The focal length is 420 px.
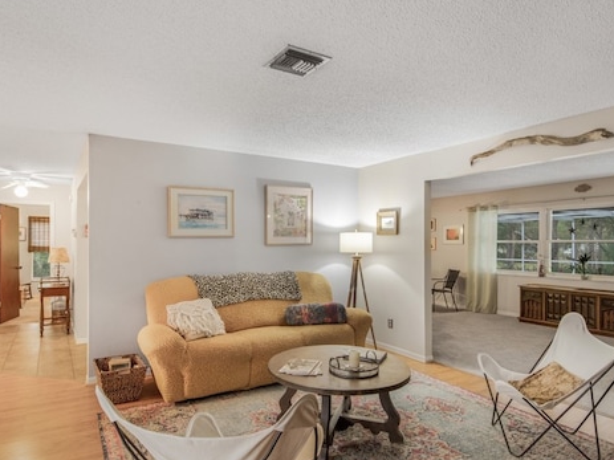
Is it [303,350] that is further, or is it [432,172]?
[432,172]

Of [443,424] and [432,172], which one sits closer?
[443,424]

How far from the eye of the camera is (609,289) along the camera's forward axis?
6518 mm

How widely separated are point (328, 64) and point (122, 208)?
8.58 feet

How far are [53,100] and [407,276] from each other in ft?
12.9

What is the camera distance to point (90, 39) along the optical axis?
2.06 meters

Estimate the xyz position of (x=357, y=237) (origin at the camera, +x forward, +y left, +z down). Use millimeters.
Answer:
(5140, -610, 105)

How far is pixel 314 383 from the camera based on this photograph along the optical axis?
8.27 feet

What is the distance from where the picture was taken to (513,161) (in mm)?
3877

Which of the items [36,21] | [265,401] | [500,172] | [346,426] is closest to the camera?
[36,21]

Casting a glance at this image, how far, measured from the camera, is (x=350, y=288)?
17.2 feet

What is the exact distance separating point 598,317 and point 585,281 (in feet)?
2.48

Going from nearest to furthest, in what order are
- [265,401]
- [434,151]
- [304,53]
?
[304,53] → [265,401] → [434,151]

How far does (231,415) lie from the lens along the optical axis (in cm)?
317

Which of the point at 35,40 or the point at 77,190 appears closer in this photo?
the point at 35,40

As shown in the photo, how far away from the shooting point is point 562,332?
10.5ft

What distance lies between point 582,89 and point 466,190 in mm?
5096

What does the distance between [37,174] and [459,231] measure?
300 inches

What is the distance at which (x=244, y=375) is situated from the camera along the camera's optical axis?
363 cm

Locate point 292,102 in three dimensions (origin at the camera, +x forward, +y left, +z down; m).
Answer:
(3.09, 0.11, -0.93)

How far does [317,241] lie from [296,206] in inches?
22.2

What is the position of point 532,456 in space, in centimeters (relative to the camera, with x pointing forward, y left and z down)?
(259, -140, 142)

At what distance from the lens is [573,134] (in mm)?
3445
